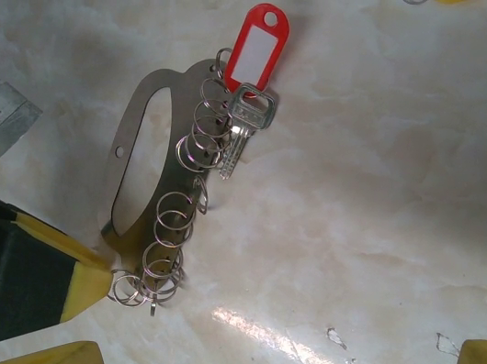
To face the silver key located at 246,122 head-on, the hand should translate 2 cm left and 4 cm up.
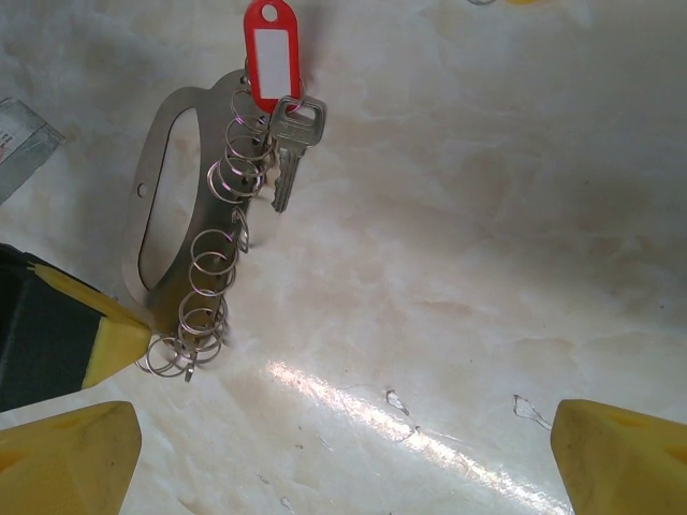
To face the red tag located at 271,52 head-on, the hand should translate 3 cm left and 8 cm up.
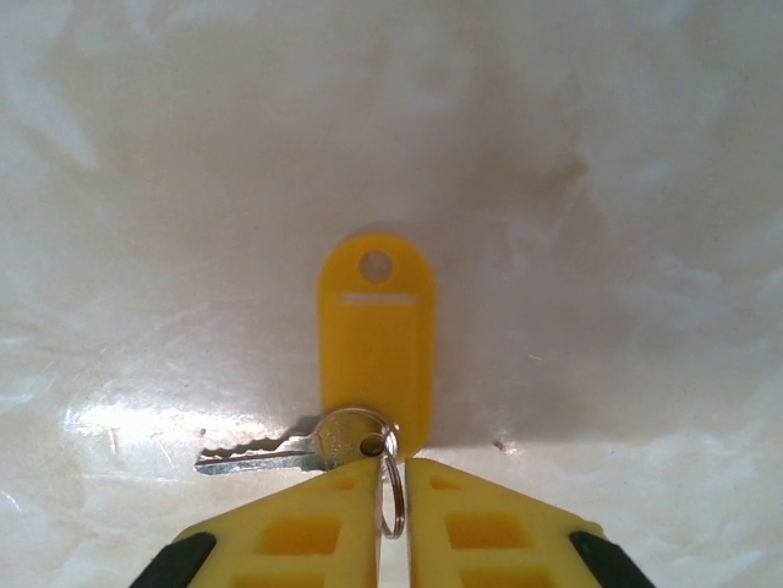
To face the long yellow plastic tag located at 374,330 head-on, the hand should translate 0 cm left and 3 cm up.
